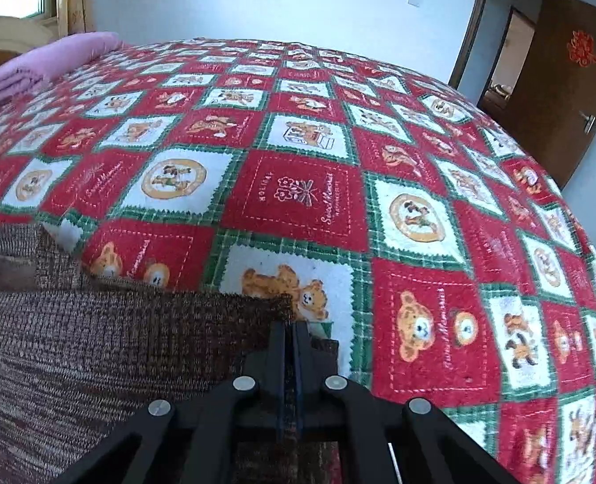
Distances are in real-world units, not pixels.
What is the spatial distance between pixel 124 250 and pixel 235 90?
302 millimetres

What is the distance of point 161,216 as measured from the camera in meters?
0.165

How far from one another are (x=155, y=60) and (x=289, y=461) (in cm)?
75.7

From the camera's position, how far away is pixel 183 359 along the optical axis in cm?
9.9

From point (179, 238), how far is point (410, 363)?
152 millimetres

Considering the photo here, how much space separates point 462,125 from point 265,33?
5.092 feet

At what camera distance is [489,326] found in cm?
14.8

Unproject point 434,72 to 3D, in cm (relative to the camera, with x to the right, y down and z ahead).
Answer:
(100.9, -125.2, 152.3)

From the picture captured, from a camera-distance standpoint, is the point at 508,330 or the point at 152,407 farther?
the point at 508,330

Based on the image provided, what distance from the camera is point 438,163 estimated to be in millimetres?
280

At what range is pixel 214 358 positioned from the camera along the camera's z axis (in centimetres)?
10.2

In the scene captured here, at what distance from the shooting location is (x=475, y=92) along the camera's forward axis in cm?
282.9

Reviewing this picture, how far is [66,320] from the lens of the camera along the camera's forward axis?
9.5 cm

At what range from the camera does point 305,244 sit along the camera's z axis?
0.164m

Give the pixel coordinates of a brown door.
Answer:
[556,87]

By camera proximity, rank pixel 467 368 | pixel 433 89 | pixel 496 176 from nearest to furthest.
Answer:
pixel 467 368
pixel 496 176
pixel 433 89

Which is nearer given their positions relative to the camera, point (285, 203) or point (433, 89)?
point (285, 203)

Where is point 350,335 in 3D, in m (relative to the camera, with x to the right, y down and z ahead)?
(0.027, 0.048, 0.133)
